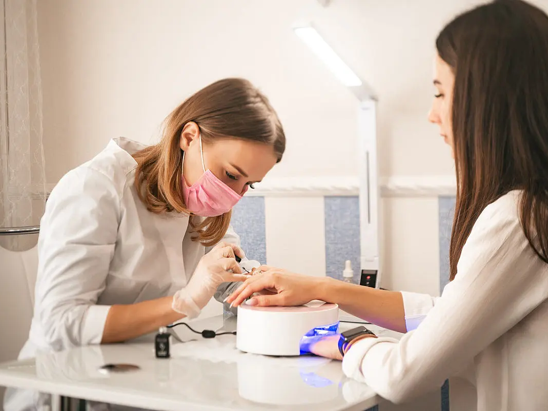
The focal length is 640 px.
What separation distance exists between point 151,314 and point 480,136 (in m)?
0.72

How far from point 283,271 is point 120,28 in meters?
1.86

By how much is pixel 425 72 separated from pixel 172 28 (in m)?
1.10

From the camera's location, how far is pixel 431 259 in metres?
2.27

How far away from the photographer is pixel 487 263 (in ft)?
3.26

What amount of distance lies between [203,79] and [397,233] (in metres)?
1.01

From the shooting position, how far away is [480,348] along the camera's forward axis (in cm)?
102

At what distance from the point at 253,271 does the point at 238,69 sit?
128 centimetres

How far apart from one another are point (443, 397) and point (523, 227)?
706 millimetres

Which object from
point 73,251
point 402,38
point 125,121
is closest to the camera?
point 73,251

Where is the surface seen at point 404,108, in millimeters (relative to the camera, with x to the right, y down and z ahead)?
(459, -343, 2257)

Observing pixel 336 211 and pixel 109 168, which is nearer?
pixel 109 168

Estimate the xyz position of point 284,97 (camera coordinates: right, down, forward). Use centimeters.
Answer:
(4, -41, 246)

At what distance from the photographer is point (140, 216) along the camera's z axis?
57.1 inches

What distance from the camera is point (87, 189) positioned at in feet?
4.42

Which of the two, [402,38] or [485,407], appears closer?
[485,407]

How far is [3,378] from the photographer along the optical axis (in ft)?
3.54

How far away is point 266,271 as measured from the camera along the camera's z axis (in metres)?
1.40

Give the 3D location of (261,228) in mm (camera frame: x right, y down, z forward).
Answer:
(-51, 92, 2538)

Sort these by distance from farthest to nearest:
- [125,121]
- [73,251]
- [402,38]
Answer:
1. [125,121]
2. [402,38]
3. [73,251]

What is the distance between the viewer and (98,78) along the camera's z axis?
2891 mm

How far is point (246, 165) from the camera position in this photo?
1441mm

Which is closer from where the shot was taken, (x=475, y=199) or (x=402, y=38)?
(x=475, y=199)
